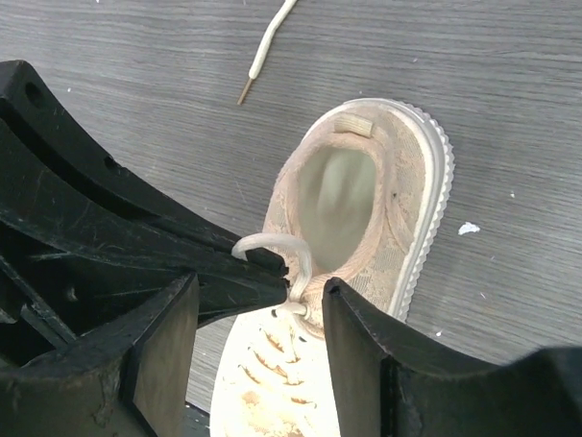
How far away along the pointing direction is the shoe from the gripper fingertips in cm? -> Roughly 4.3 cm.
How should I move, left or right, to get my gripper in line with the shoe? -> Hmm, right.
